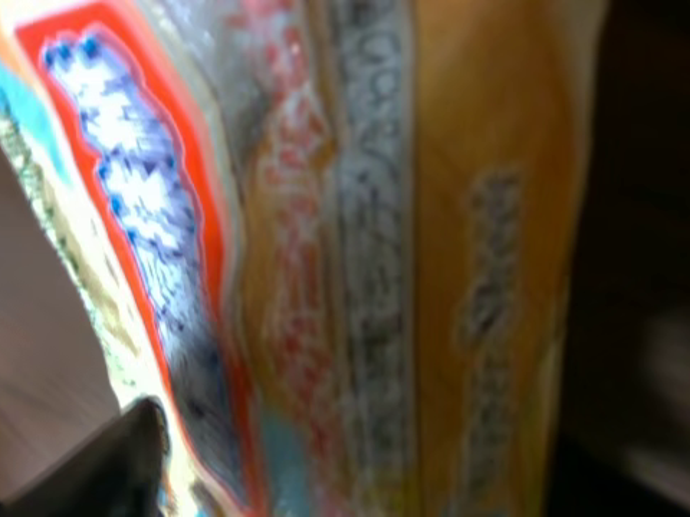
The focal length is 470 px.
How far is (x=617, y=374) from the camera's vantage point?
8.4cm

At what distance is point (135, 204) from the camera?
0.07 m

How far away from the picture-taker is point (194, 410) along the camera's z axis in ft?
0.27

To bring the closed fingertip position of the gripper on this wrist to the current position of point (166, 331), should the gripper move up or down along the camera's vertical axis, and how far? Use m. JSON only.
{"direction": "up", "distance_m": 0.022}

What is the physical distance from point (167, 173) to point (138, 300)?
1.08 inches

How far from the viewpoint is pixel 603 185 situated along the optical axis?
0.237ft

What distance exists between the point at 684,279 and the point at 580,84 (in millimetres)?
33

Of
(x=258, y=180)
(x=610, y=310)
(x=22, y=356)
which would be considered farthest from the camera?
(x=22, y=356)

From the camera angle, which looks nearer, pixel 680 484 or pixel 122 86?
pixel 122 86

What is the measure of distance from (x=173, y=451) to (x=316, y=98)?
0.247 feet

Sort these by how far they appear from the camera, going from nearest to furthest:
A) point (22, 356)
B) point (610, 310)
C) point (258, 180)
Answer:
point (258, 180) < point (610, 310) < point (22, 356)

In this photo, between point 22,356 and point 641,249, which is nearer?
point 641,249

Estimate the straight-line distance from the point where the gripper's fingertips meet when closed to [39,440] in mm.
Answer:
214

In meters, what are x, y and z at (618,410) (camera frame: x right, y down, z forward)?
(0.048, 0.027, 0.086)

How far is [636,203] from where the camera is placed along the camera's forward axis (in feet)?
0.23

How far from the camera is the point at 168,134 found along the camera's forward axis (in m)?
0.06

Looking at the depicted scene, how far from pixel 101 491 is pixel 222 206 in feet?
0.14

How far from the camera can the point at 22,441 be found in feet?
0.80

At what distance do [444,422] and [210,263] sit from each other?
1.60 inches

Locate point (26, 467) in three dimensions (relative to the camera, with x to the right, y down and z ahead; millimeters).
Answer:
(-190, 125, 261)

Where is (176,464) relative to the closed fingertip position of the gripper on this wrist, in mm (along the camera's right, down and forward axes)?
(-26, 8, -2)

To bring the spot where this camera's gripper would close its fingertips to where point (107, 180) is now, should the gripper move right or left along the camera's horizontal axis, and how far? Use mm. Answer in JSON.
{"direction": "left", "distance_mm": 30}

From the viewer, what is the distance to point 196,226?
2.61 inches

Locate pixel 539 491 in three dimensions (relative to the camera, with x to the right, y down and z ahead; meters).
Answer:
(0.027, 0.033, 0.068)

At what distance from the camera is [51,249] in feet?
0.49

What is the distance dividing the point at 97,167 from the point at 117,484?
0.160 feet

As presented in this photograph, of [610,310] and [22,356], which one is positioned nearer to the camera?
[610,310]
